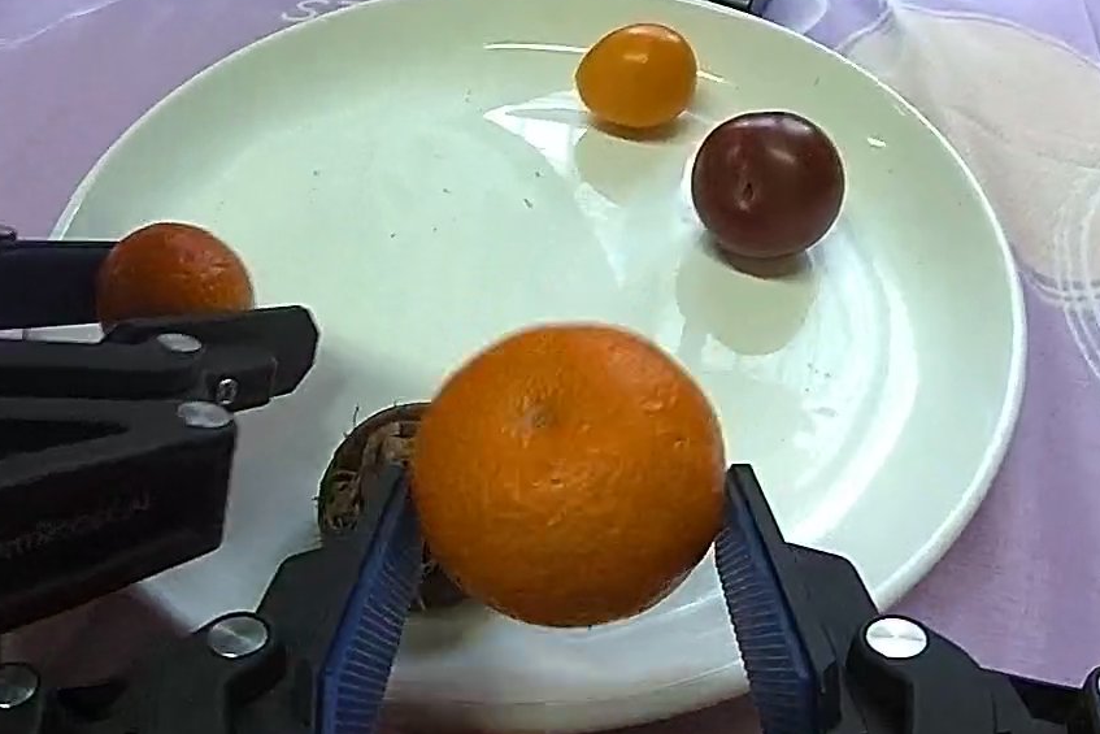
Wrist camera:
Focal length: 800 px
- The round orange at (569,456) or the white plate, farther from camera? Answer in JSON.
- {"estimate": "white plate"}
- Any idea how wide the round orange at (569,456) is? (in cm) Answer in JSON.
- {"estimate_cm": 4.3}
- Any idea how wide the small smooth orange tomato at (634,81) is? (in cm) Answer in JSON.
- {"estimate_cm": 3.9}
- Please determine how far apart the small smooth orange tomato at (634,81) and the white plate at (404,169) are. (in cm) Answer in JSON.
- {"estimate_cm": 7.8}
